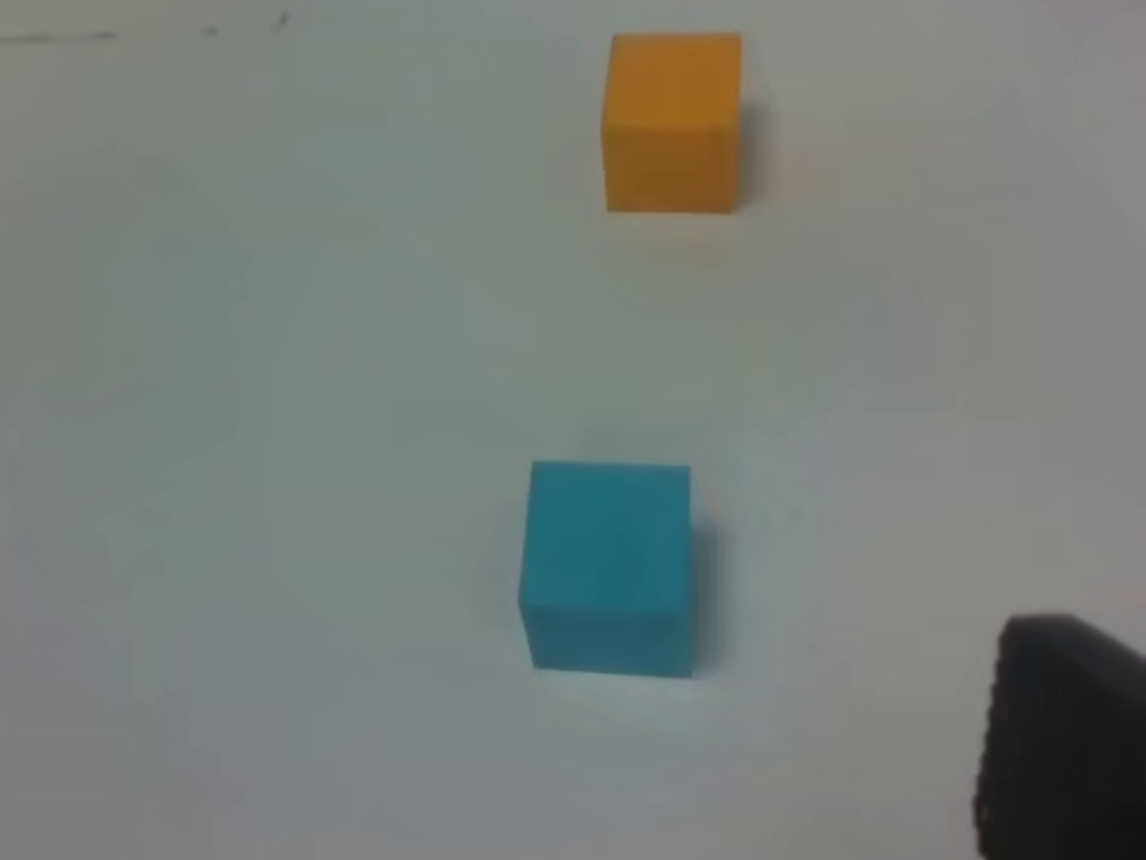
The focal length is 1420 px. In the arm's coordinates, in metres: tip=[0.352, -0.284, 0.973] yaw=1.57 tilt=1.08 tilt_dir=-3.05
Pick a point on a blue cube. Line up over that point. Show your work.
Blue cube: at (608, 565)
Going straight down, the gripper lands: below the image
Gap right in the image ~ 0.015 m
Gap up in the image ~ 0.128 m
Image right, in the arm's axes = (cos(yaw), sin(yaw)) = (cos(1.57), sin(1.57)) = (0.001, 1.000)
Image up, in the arm's axes = (-sin(yaw), cos(yaw)) = (-1.000, 0.001)
Move = gap right * image right + gap up * image up = 0.015 * (0.001, 1.000) + 0.128 * (-1.000, 0.001) = (-0.128, 0.015) m
Target = tip + move = (0.352, -0.284) + (-0.128, 0.015) = (0.224, -0.269) m
Length of the move = sqrt((-0.128)**2 + 0.015**2) = 0.129 m
Lined up to begin with (within 0.02 m)? 0.129 >= 0.02, so no
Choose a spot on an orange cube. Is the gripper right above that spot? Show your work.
Orange cube: at (674, 119)
Going straight down, the gripper lands: below the image
Gap right in the image ~ 0.051 m
Gap up in the image ~ 0.274 m
Image right, in the arm's axes = (cos(yaw), sin(yaw)) = (cos(1.57), sin(1.57)) = (0.001, 1.000)
Image up, in the arm's axes = (-sin(yaw), cos(yaw)) = (-1.000, 0.001)
Move = gap right * image right + gap up * image up = 0.051 * (0.001, 1.000) + 0.274 * (-1.000, 0.001) = (-0.274, 0.051) m
Target = tip + move = (0.352, -0.284) + (-0.274, 0.051) = (0.078, -0.233) m
Length of the move = sqrt((-0.274)**2 + 0.051**2) = 0.279 m
Lined up (within 0.02 m)? 0.279 >= 0.02, so no
